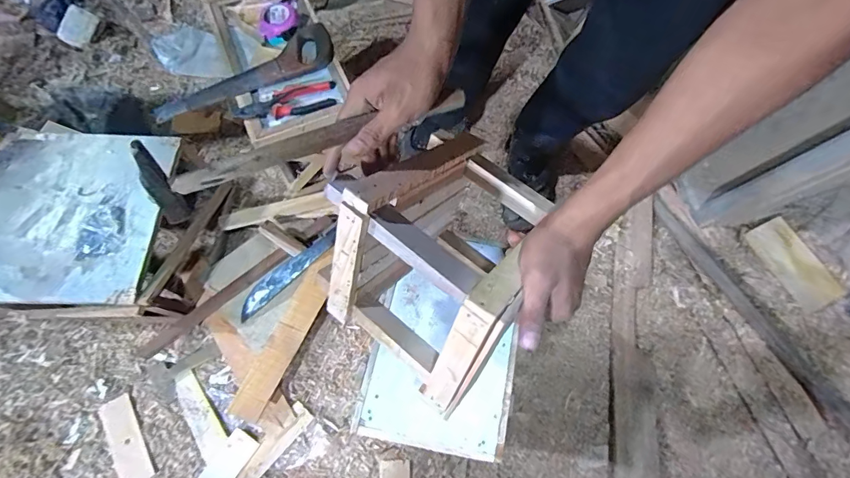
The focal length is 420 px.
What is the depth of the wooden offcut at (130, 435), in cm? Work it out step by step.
Edges: (110, 400), (137, 477)
Actual size ≈ 15.4 cm
Size in pixels = √((137 - 110)² + (477 - 400)²) = 82 px
Depth = focal length · actual size / size in pixels = 420 · 15.4 / 82 = 78.9 cm
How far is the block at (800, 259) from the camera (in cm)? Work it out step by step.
Edges: (760, 224), (828, 305)
Actual size ≈ 23.9 cm
Size in pixels = √((828 - 760)² + (305 - 224)²) = 106 px
Depth = focal length · actual size / size in pixels = 420 · 23.9 / 106 = 94.7 cm
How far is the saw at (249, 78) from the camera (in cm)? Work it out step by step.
Edges: (156, 122), (330, 35)
Actual size ≈ 36.7 cm
Size in pixels = √((330 - 156)² + (122 - 35)²) = 195 px
Depth = focal length · actual size / size in pixels = 420 · 36.7 / 195 = 79.0 cm
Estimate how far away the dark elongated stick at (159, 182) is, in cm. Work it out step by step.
Edges: (130, 143), (187, 221)
Actual size ≈ 7.5 cm
Size in pixels = √((187 - 130)² + (221 - 143)²) = 97 px
Depth = focal length · actual size / size in pixels = 420 · 7.5 / 97 = 32.5 cm
